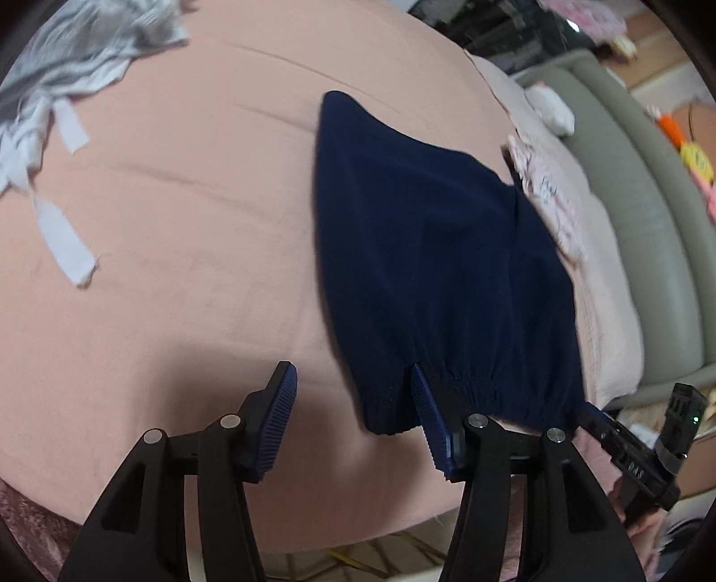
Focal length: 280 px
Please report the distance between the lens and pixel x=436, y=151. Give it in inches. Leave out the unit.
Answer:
8.4
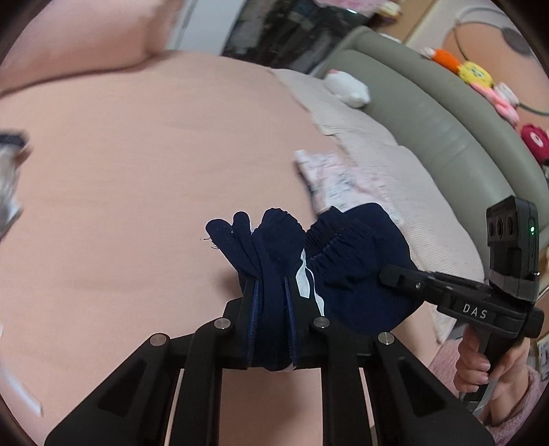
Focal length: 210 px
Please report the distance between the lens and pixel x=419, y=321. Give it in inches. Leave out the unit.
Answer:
11.7
